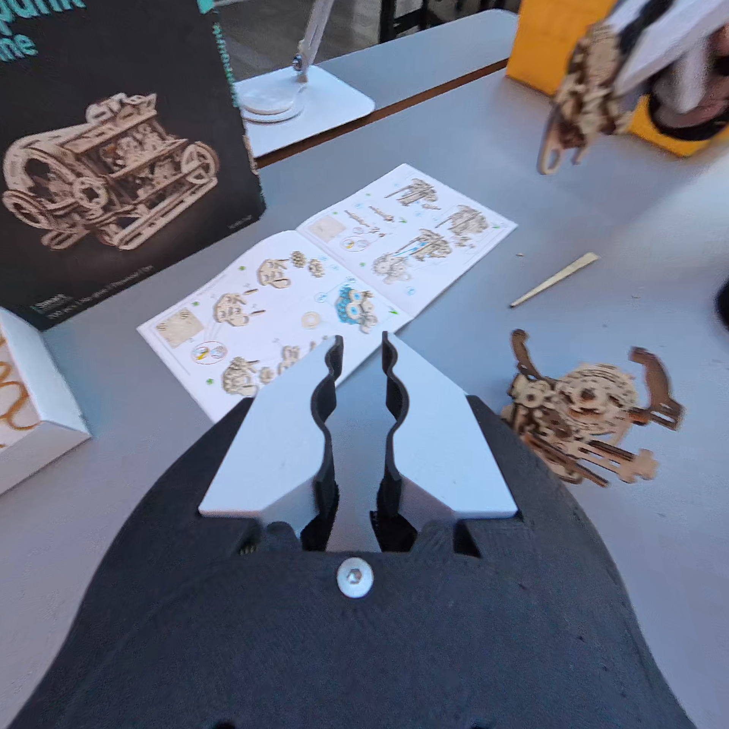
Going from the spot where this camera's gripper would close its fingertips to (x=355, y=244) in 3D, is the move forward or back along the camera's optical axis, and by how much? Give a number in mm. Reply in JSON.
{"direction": "forward", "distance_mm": 119}

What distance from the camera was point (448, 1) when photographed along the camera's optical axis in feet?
8.566

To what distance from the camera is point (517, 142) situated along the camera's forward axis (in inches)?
14.19

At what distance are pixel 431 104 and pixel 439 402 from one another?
470mm

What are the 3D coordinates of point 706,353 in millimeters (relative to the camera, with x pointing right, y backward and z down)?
(256, -229, -8)

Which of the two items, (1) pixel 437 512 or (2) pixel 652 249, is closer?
(1) pixel 437 512

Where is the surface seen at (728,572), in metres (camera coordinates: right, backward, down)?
(0.196, -0.164, 0.112)

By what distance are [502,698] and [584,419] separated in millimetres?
179

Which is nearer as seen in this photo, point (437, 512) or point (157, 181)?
point (437, 512)

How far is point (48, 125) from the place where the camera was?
0.160 meters

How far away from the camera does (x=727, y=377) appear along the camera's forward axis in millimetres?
220

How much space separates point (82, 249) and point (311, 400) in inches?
8.89

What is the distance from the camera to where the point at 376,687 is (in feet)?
0.130

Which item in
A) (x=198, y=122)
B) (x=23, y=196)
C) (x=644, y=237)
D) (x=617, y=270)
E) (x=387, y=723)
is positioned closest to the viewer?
(x=387, y=723)

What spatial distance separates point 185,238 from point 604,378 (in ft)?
1.047

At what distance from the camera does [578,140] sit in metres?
0.181

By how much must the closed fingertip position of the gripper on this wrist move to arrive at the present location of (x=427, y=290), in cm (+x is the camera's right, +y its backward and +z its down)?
(5.2, -9.5, -4.6)

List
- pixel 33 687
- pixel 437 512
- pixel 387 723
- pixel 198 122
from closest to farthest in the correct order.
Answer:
pixel 387 723, pixel 437 512, pixel 33 687, pixel 198 122

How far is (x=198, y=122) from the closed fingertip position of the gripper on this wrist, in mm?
190

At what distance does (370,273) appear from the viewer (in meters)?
0.256

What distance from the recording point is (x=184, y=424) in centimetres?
19.5

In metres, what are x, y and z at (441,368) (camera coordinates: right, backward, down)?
(0.055, -0.219, 0.003)

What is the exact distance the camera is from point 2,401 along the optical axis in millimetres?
198

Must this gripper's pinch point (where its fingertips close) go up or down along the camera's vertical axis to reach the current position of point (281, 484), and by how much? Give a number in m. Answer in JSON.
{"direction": "down", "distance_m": 0.041}

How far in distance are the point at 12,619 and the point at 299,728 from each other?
21.1 centimetres

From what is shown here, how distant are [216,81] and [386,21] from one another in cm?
246.0

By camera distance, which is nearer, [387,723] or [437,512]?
[387,723]
